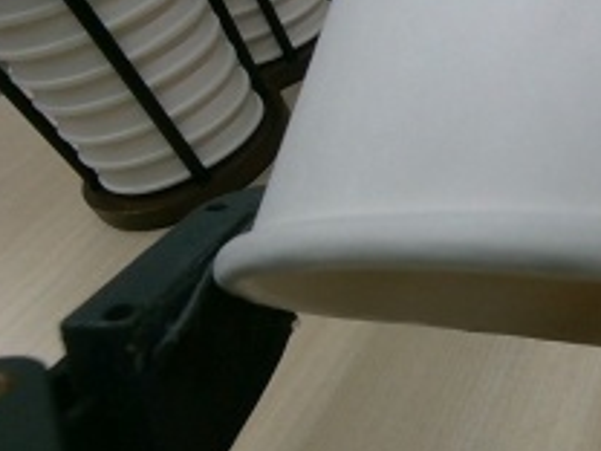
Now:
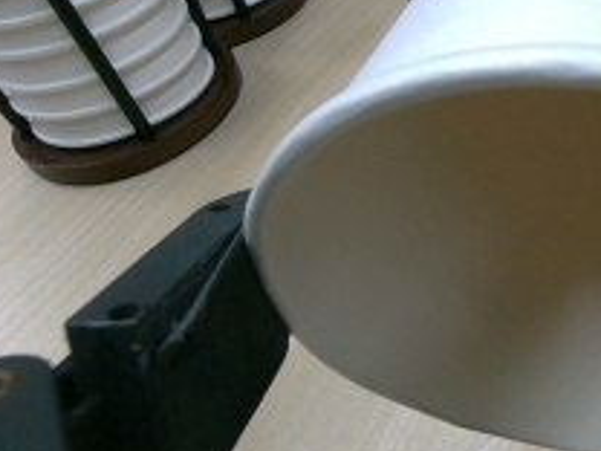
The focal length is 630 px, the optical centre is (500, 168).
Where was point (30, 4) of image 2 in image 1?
[89, 61]
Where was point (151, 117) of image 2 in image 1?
[206, 160]
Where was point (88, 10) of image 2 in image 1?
[141, 62]
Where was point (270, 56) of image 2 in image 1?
[317, 95]
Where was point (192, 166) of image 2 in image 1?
hidden
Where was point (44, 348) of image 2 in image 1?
hidden
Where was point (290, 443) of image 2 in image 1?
out of view
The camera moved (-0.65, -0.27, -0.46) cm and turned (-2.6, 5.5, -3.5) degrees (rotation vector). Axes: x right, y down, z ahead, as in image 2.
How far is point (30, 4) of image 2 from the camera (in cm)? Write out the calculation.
Match in image 1: (89, 61)
Lens distortion: small
Corrected for the turn = (89, 61) rotated by (2.6, -5.5, 3.5) degrees = (1, -6)
Disparity in x = 1 - 30 = -29 px
Pixels from centre = 1 - 500 = -499 px
Depth = (focal length * move right - pixels from centre * move ahead) / disparity = (630 * (-0.65) - (-499) * (-0.46)) / (-29) = (-409.5 - 229.54) / (-29) = -639.04 / (-29) = 22.0 cm
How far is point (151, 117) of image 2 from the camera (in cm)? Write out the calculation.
Match in image 1: (206, 160)
Lens distortion: small
Corrected for the turn = (206, 160) rotated by (2.6, -5.5, 3.5) degrees = (130, 109)
Disparity in x = 130 - 151 = -21 px
Pixels from centre = 130 - 500 = -370 px
Depth = (focal length * move right - pixels from centre * move ahead) / disparity = (630 * (-0.65) - (-370) * (-0.46)) / (-21) = (-409.5 - 170.2) / (-21) = -579.7 / (-21) = 27.6 cm
